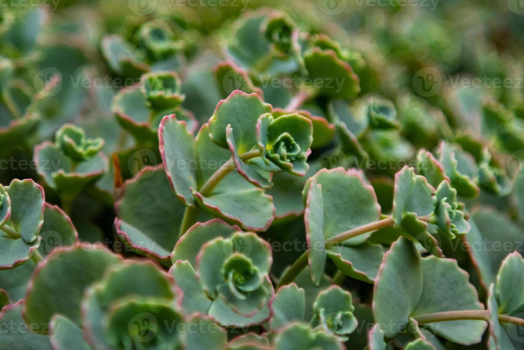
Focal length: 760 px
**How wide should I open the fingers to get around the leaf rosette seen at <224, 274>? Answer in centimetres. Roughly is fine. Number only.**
3

